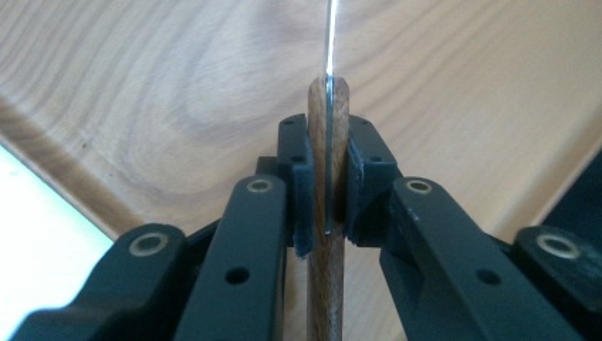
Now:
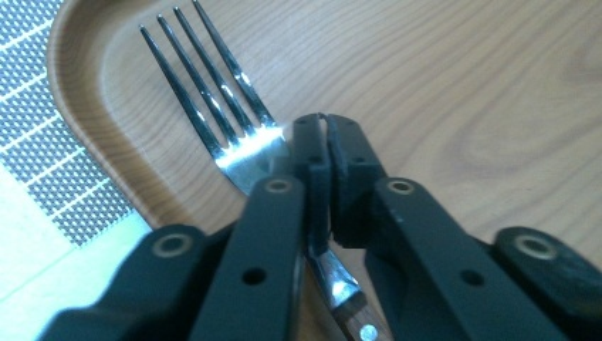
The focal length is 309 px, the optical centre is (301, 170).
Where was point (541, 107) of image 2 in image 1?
out of view
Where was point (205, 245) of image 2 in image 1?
on the gripper
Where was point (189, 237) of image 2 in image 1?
on the gripper
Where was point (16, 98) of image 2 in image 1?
out of view
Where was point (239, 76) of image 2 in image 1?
out of view
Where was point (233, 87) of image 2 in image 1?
out of view
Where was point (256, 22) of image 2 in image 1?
out of view
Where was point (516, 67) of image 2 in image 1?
out of view
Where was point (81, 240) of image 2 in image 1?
out of view
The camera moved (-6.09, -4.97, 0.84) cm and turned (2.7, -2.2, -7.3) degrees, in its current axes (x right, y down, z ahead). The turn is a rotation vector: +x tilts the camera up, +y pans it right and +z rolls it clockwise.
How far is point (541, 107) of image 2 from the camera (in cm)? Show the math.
Same point in image 1: out of view, so can't triangulate
Depth by eye: about 12.7 cm
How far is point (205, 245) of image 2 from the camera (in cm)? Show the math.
Same point in image 1: it moves with the camera, so can't triangulate
Depth by eye: about 6.3 cm
